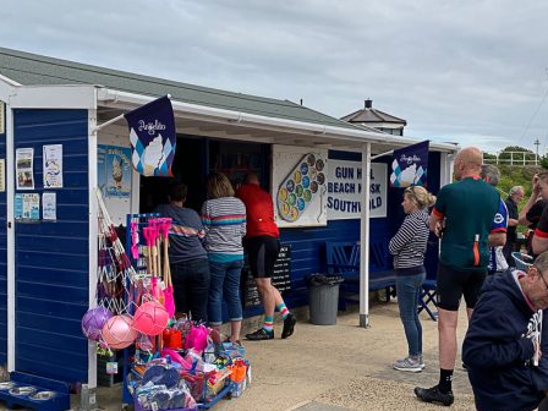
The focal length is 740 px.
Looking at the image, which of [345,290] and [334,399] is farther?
[345,290]

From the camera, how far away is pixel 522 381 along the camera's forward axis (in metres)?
3.43

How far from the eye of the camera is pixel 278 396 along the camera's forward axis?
5.75 meters

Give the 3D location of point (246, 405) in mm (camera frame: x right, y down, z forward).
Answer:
(-209, 1516, 5539)

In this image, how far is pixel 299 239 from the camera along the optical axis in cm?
915

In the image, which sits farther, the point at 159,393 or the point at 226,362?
the point at 226,362

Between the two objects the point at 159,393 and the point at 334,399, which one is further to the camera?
the point at 334,399

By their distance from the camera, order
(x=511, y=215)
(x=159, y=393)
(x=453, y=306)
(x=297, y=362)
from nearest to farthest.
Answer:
(x=159, y=393) → (x=453, y=306) → (x=297, y=362) → (x=511, y=215)

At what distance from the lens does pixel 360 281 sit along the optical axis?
8914mm

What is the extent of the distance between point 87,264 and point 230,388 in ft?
4.75

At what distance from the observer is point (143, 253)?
5.56m

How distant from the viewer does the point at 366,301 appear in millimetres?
8718

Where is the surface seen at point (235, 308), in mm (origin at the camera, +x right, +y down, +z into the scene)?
(-371, 996, 7067)

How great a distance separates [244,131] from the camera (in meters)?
7.45

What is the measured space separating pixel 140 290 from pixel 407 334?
8.30ft

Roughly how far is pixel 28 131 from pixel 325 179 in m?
4.62

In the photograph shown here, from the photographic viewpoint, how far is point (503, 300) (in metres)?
3.42

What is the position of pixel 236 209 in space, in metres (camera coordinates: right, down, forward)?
(-0.35, 0.04, 6.96)

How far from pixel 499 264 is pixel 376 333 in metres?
1.61

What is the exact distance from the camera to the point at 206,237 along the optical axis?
277 inches

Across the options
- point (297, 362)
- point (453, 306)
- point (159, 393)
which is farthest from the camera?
point (297, 362)

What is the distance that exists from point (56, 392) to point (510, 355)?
3539mm

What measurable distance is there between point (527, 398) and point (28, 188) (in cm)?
400
